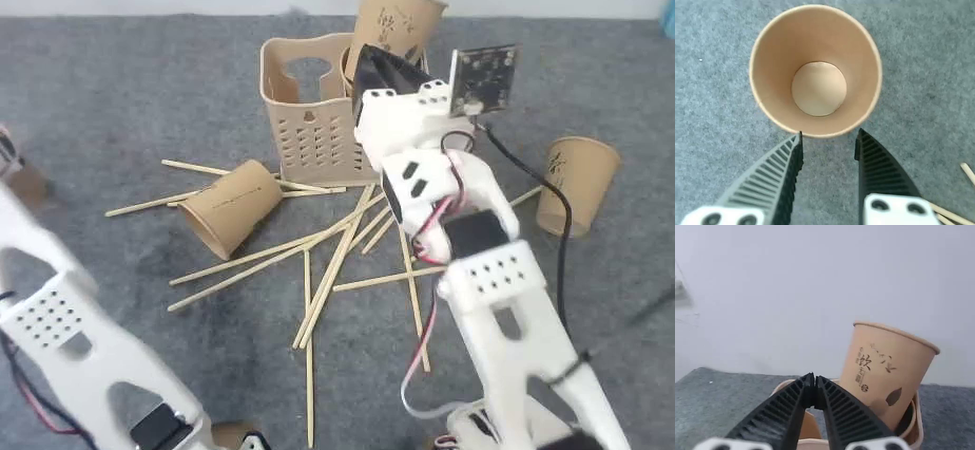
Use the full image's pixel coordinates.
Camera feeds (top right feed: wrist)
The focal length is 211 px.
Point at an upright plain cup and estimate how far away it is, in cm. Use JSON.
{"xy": [816, 70], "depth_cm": 19.2}
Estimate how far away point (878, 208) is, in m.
0.078
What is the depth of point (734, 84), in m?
0.191
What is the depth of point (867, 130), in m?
0.196
